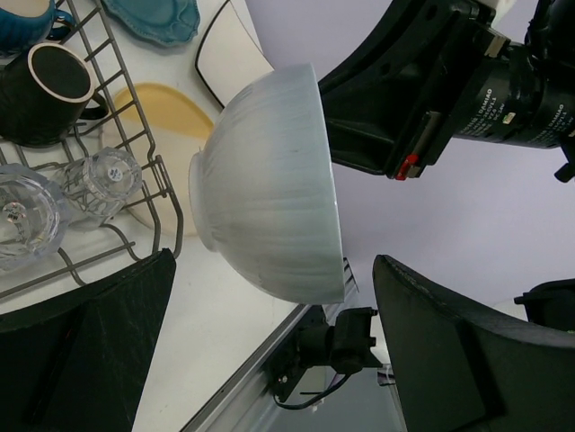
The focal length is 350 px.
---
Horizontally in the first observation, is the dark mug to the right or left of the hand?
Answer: left
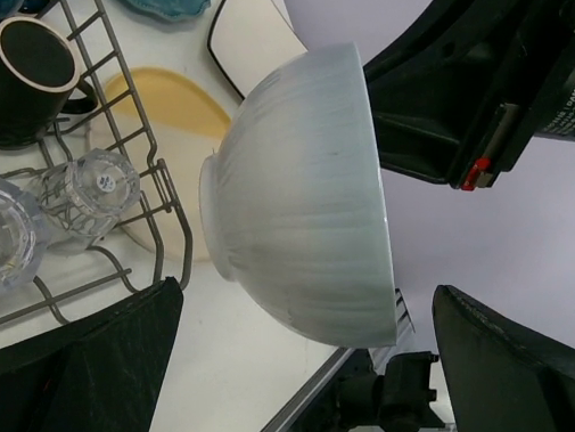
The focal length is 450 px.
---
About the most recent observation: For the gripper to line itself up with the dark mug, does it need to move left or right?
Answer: left
